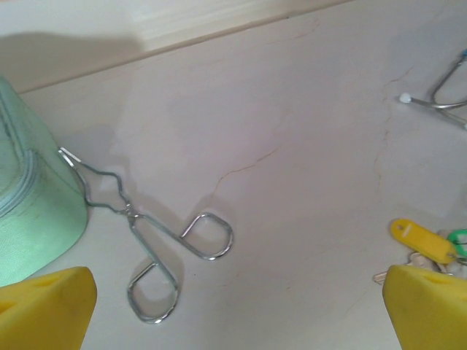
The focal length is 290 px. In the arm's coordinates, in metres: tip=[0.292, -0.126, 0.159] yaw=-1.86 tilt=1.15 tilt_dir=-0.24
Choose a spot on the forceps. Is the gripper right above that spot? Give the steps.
Forceps: pixel (131, 214)
Going straight down, the gripper lands: below the image
Offset right in the image ~ -0.122 m
Offset up in the image ~ 0.121 m
Image right, in the arm's axes = (cos(yaw), sin(yaw)) = (cos(-1.86), sin(-1.86)) = (-0.285, -0.958)
Image up, in the arm's axes = (-sin(yaw), cos(yaw)) = (0.958, -0.285)
Move = offset right * image right + offset up * image up = -0.122 * (-0.285, -0.958) + 0.121 * (0.958, -0.285) = (0.151, 0.082) m
Target = tip + move = (0.292, -0.126) + (0.151, 0.082) = (0.443, -0.044) m
Distance to move = sqrt(0.151**2 + 0.082**2) = 0.172 m
Lined up (within 0.02 m)? 0.172 >= 0.02, so no
